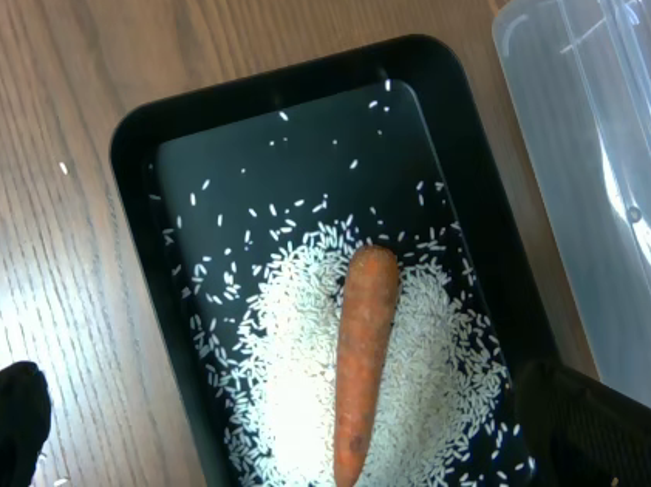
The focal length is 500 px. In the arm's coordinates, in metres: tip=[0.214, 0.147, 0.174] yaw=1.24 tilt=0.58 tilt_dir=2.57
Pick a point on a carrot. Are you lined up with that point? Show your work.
Carrot: pixel (373, 271)
Going straight down, the gripper lands at: (224, 307)
Gap right in the picture ~ 0.074 m
Gap up in the picture ~ 0.020 m
Picture right, in the arm's axes = (cos(yaw), sin(yaw)) = (cos(1.24), sin(1.24)) = (0.325, 0.946)
Picture up, in the arm's axes = (-sin(yaw), cos(yaw)) = (-0.946, 0.325)
Move = gap right * picture right + gap up * picture up = 0.074 * (0.325, 0.946) + 0.020 * (-0.946, 0.325) = (0.005, 0.077) m
New position = tip + move = (0.214, 0.147) + (0.005, 0.077) = (0.219, 0.224) m
Length of the move = sqrt(0.005**2 + 0.077**2) = 0.077 m
Lined up (within 0.02 m)? 0.077 >= 0.02, so no
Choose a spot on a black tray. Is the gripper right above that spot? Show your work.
Black tray: pixel (211, 132)
Going straight down, the gripper lands at: (224, 307)
Gap right in the picture ~ -0.010 m
Gap up in the picture ~ 0.097 m
Picture right, in the arm's axes = (cos(yaw), sin(yaw)) = (cos(1.24), sin(1.24)) = (0.325, 0.946)
Picture up, in the arm's axes = (-sin(yaw), cos(yaw)) = (-0.946, 0.325)
Move = gap right * picture right + gap up * picture up = -0.010 * (0.325, 0.946) + 0.097 * (-0.946, 0.325) = (-0.095, 0.022) m
New position = tip + move = (0.214, 0.147) + (-0.095, 0.022) = (0.119, 0.169) m
Length of the move = sqrt((-0.095)**2 + 0.022**2) = 0.098 m
Lined up (within 0.02 m)? 0.098 >= 0.02, so no
